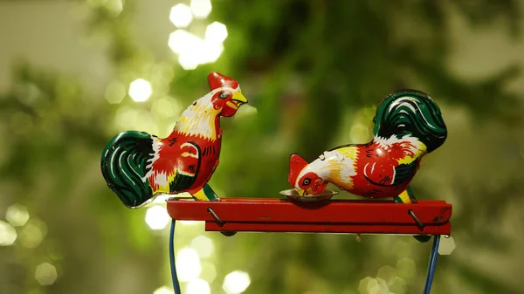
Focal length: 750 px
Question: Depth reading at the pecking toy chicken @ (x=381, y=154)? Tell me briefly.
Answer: Along the camera's viewing axis, the pecking toy chicken @ (x=381, y=154) is 0.299 metres out.

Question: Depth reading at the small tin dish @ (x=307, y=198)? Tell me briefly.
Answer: Along the camera's viewing axis, the small tin dish @ (x=307, y=198) is 0.300 metres out.

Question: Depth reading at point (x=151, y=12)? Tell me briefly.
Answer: Along the camera's viewing axis, point (x=151, y=12) is 0.432 metres out.

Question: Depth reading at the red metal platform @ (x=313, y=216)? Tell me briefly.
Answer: Along the camera's viewing axis, the red metal platform @ (x=313, y=216) is 0.302 metres out.

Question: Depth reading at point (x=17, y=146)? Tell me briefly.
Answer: Along the camera's viewing axis, point (x=17, y=146) is 0.399 metres out.

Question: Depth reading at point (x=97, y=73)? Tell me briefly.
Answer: Along the camera's viewing axis, point (x=97, y=73) is 0.437 metres out.

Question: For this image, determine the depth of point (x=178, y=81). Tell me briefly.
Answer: The distance between the lens and point (x=178, y=81) is 0.386 metres.

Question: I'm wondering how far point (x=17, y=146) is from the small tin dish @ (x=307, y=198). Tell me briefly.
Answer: The small tin dish @ (x=307, y=198) and point (x=17, y=146) sit about 0.181 metres from each other.

